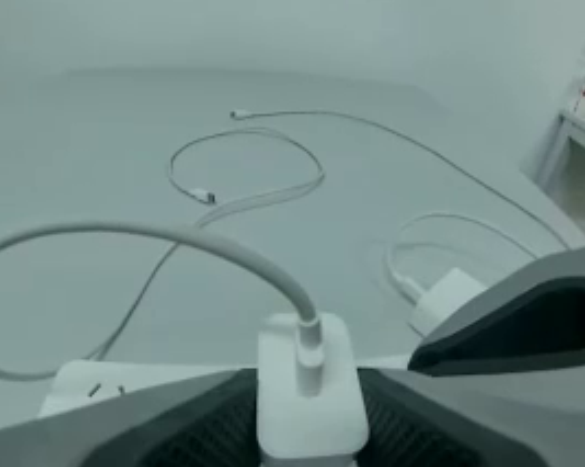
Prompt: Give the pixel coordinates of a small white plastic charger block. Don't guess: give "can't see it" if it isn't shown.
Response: (310, 406)

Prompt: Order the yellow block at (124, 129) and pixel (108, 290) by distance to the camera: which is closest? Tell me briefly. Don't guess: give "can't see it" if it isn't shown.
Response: can't see it

